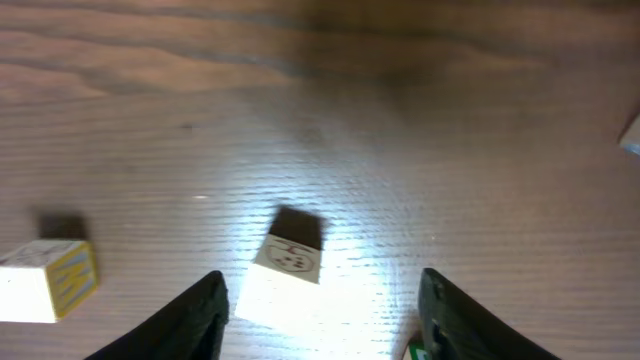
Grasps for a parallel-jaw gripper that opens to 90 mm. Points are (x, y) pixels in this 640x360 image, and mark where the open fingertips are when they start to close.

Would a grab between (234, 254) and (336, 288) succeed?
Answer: Yes

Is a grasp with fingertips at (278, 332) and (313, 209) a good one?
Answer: Yes

